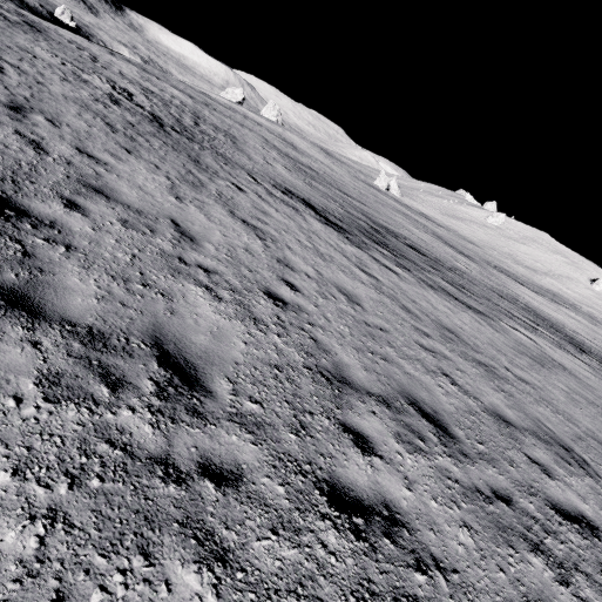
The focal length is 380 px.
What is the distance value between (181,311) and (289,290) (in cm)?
294

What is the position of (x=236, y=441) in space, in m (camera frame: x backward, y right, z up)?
(-3.78, -0.63, -1.39)

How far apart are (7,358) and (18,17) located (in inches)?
1185

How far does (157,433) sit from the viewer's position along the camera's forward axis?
3.45m

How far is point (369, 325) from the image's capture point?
8.34 meters

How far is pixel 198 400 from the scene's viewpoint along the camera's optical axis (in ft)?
13.2

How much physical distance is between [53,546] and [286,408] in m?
2.55

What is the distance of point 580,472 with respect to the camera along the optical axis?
706cm

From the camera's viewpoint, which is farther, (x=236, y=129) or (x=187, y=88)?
(x=187, y=88)

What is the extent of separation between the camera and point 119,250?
588 centimetres

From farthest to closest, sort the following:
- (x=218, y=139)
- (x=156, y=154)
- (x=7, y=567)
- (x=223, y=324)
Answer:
1. (x=218, y=139)
2. (x=156, y=154)
3. (x=223, y=324)
4. (x=7, y=567)

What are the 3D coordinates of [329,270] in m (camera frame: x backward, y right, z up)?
(-10.53, 0.82, 0.87)

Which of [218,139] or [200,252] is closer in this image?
[200,252]

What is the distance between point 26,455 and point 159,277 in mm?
3322

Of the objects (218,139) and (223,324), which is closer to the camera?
(223,324)

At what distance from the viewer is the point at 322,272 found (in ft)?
32.9

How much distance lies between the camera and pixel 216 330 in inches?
209

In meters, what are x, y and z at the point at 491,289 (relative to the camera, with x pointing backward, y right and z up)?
(-26.78, 14.00, 0.89)

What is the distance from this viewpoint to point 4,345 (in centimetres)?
348

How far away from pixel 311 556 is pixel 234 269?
5.26 meters

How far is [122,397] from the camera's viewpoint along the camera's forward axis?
3614 mm

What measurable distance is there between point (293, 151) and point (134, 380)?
46.1 metres

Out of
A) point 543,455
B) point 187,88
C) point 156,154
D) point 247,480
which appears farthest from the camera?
point 187,88
